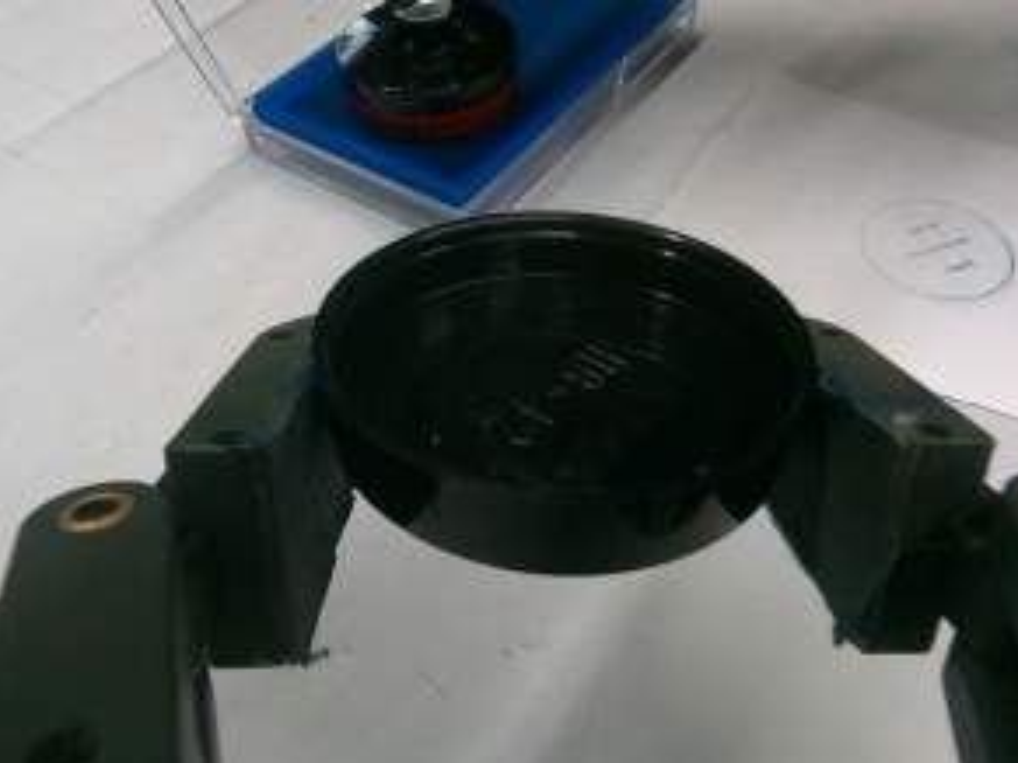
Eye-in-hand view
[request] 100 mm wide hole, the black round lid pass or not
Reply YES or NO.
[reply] YES
